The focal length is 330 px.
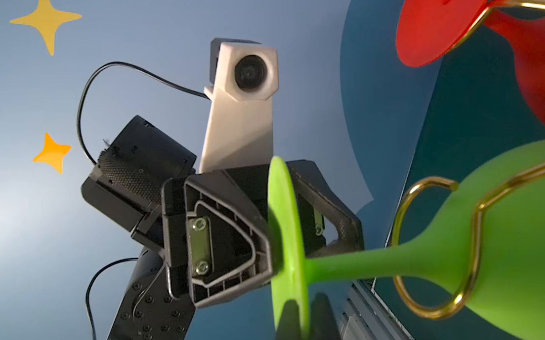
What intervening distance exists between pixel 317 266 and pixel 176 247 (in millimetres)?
127

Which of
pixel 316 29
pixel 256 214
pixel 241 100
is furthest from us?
pixel 316 29

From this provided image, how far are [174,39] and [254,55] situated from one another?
45.6 centimetres

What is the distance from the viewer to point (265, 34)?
612 millimetres

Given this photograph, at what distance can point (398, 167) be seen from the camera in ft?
2.348

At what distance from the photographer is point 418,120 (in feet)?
2.294

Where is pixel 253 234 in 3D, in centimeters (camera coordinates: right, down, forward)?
(-0.8, 2.6, 15.6)

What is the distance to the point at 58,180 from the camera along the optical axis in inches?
24.00

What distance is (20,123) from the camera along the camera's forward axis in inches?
22.85

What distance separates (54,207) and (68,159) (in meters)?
0.082

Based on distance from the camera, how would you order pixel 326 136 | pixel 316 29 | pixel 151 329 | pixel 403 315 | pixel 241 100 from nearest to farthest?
pixel 241 100
pixel 151 329
pixel 403 315
pixel 316 29
pixel 326 136

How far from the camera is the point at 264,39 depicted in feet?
2.014

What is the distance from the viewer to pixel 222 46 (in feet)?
0.628

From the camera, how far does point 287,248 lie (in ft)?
0.379

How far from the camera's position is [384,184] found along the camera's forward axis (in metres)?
0.716

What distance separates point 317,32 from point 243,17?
0.479 feet

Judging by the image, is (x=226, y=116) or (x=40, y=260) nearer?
(x=226, y=116)

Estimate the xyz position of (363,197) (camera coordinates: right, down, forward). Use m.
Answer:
(0.199, 0.051, 0.715)

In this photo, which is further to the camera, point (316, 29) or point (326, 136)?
point (326, 136)

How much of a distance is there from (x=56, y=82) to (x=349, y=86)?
20.67 inches

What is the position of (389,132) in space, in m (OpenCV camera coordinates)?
(0.254, -0.079, 0.695)

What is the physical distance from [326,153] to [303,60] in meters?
0.181

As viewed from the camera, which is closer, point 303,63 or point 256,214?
point 256,214
